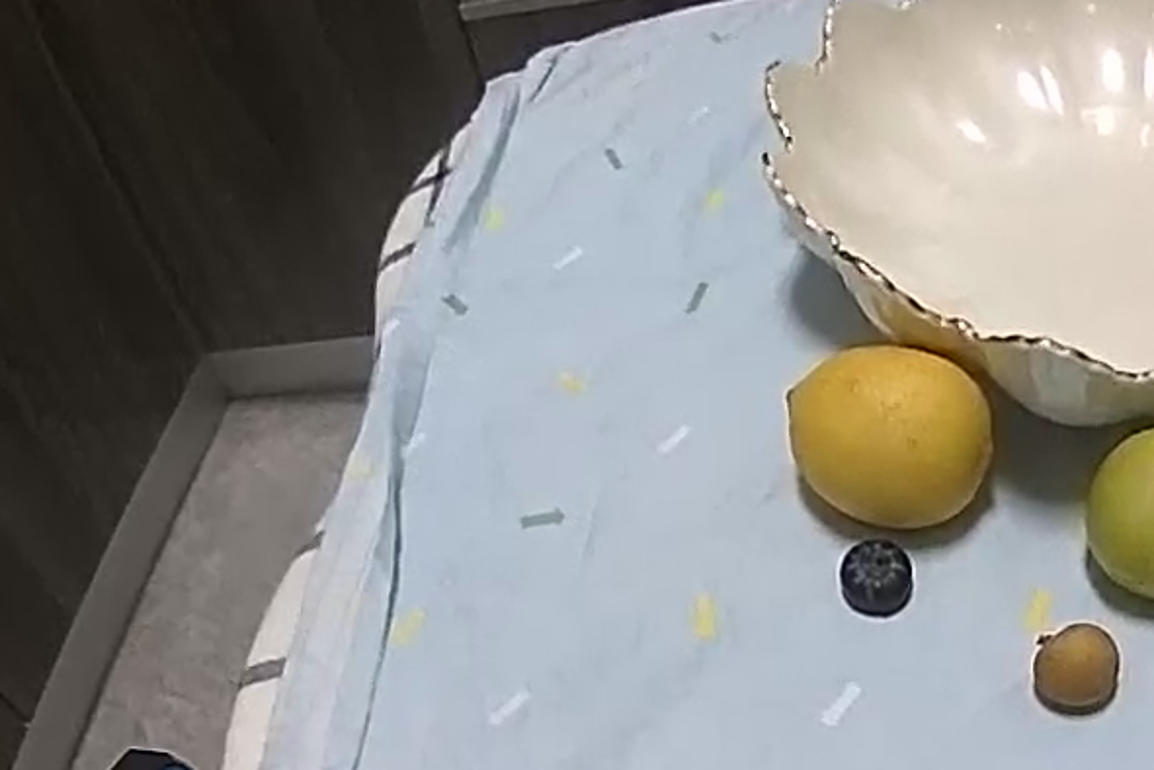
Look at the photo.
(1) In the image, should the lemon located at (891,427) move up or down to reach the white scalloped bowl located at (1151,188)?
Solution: up
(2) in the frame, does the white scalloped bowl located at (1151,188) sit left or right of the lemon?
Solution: right
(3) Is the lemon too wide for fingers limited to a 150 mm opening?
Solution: no
